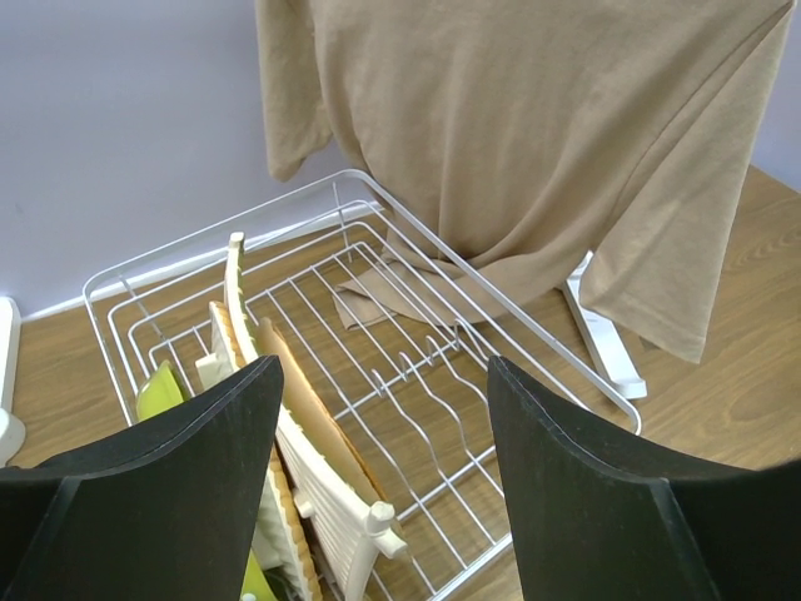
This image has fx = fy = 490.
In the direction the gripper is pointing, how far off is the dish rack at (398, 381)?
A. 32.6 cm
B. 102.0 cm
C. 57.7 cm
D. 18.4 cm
D.
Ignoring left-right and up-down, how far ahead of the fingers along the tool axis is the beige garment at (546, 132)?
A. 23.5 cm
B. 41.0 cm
A.
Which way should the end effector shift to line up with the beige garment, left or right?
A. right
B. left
A.
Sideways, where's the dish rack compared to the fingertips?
right by 0.1 cm
